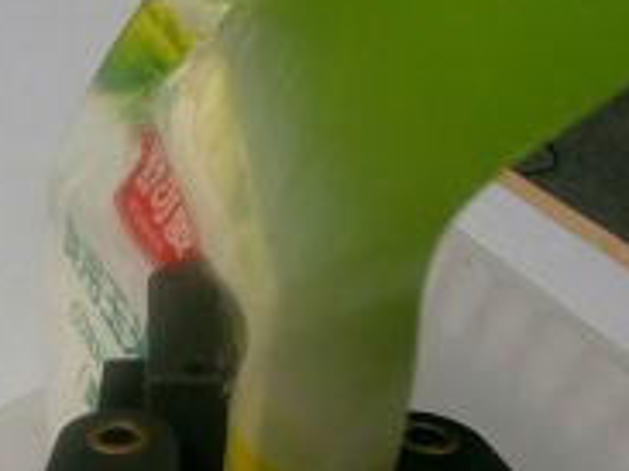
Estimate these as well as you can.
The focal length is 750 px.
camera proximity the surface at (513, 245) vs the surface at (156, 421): surface at (156, 421)
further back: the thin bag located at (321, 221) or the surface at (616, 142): surface at (616, 142)
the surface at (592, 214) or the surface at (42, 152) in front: surface at (42, 152)
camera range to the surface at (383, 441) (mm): 66
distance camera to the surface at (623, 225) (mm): 1419
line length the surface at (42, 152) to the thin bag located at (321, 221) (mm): 352
